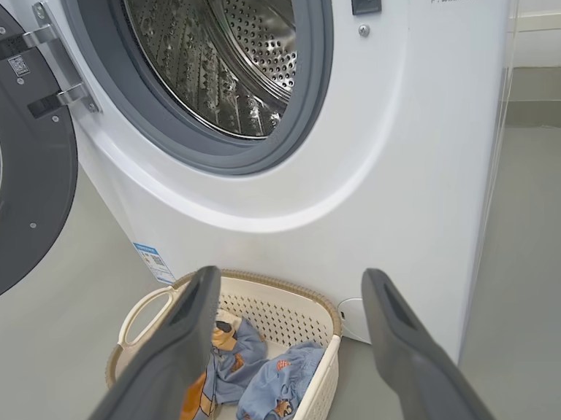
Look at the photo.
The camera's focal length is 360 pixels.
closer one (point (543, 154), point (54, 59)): point (54, 59)
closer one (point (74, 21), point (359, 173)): point (359, 173)
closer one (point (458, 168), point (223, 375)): point (458, 168)
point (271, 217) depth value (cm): 45.4
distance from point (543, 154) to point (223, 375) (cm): 81.0
